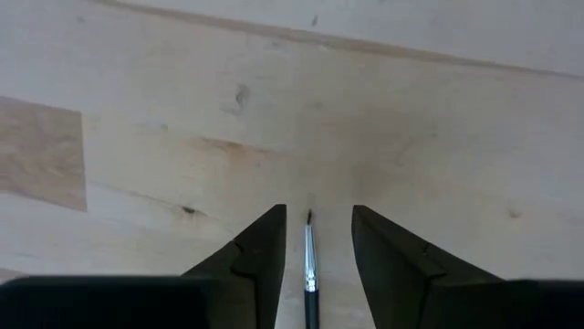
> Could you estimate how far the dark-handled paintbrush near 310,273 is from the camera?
About 12.9 cm from the camera.
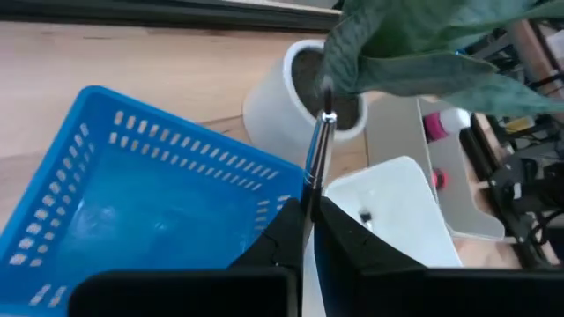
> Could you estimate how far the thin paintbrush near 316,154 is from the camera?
About 9.2 cm from the camera.
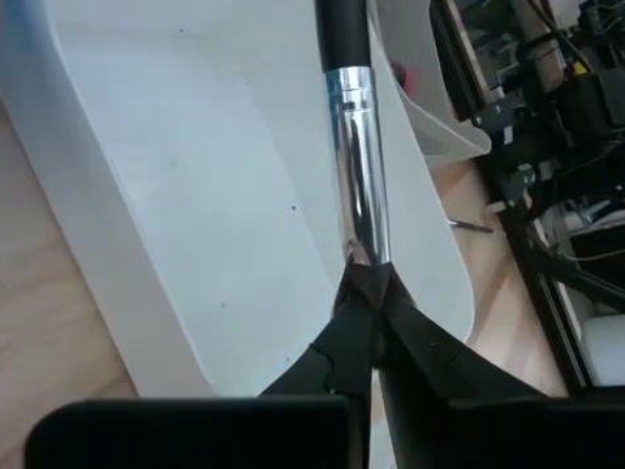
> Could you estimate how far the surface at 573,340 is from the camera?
About 56.0 cm from the camera.
